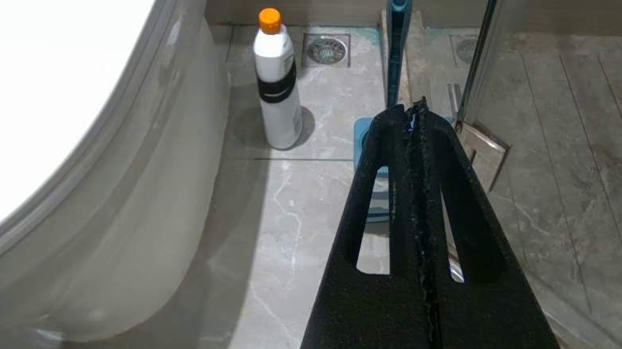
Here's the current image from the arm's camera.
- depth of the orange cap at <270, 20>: 70 cm
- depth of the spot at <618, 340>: 64 cm
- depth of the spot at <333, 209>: 81 cm
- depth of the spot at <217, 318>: 74 cm
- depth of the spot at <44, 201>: 38 cm
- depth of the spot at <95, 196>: 44 cm
